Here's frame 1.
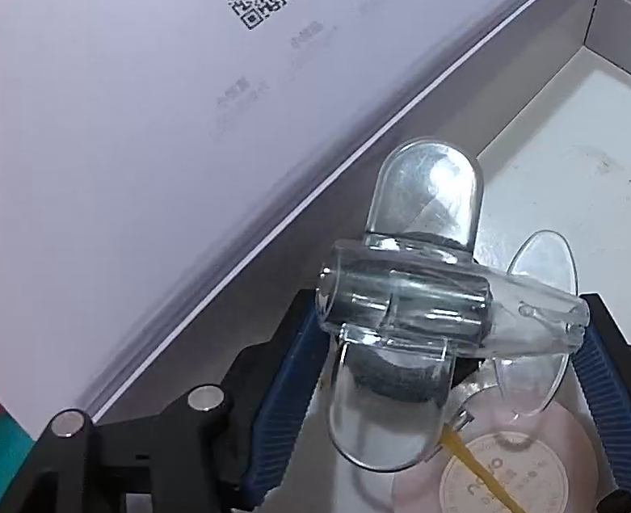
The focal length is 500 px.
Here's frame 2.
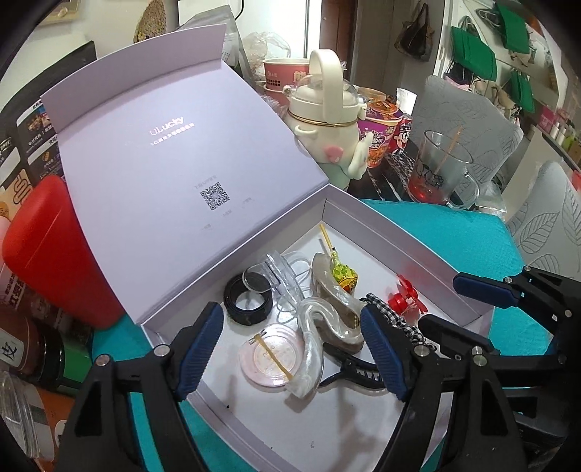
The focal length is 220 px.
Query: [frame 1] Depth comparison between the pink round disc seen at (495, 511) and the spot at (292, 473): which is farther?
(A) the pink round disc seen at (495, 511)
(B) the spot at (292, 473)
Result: (B) the spot at (292, 473)
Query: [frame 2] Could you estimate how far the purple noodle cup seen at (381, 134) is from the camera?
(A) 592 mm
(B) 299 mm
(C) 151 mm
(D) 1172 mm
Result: (B) 299 mm
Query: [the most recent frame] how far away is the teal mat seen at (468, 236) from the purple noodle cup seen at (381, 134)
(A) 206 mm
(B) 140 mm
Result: (A) 206 mm
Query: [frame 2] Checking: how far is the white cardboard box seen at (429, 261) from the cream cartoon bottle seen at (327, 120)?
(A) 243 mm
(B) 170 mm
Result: (B) 170 mm
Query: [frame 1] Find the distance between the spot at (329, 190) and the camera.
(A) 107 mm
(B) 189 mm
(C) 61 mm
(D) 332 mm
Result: (A) 107 mm
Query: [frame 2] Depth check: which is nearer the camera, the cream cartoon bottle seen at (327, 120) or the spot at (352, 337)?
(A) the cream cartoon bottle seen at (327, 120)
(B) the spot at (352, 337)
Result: (B) the spot at (352, 337)
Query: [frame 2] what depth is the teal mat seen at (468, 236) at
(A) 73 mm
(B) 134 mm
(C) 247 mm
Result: (C) 247 mm
